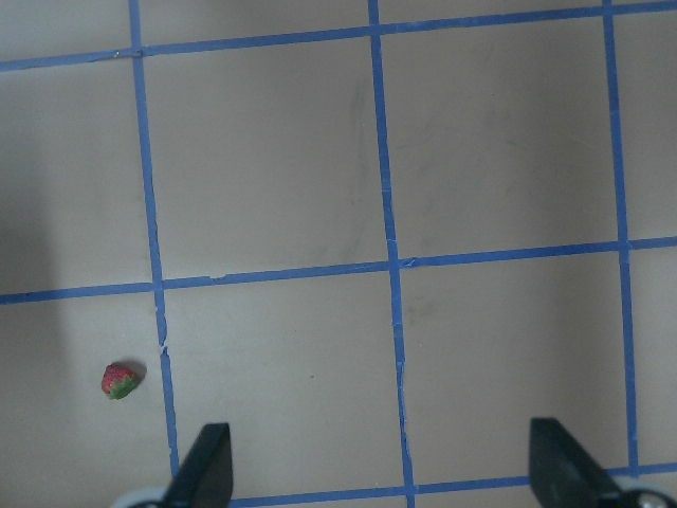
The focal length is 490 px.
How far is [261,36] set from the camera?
19.54 inches

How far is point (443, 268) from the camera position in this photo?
506 millimetres

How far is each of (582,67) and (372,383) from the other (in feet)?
1.269

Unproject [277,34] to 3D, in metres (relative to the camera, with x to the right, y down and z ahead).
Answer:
(-0.063, -0.224, 0.496)

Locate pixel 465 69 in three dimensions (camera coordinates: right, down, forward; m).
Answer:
(0.127, -0.188, 0.496)

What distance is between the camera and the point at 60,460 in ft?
1.696

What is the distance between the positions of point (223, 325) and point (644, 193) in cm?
45.3

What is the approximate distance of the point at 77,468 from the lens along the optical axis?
0.517 meters

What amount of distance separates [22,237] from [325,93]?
1.134 ft

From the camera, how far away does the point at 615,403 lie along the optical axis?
1.676 ft

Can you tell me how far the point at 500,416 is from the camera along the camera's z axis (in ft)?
1.680

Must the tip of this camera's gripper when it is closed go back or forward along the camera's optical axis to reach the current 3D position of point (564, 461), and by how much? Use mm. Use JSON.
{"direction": "back", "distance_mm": 38}

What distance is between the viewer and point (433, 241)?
50.5 centimetres

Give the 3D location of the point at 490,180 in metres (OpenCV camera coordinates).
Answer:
(0.153, -0.077, 0.501)

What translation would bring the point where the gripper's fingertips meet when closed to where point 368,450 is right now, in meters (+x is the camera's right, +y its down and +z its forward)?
(0.018, 0.146, 0.354)

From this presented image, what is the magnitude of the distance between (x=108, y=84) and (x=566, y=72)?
0.465m

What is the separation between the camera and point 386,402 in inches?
20.17

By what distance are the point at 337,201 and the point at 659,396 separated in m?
0.392

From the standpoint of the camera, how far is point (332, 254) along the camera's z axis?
50.6 cm

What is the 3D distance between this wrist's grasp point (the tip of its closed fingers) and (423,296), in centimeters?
35.5

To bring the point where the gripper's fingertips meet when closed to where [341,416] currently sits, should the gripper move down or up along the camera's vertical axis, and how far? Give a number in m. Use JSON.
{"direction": "down", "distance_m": 0.110}

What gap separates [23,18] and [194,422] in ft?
1.477
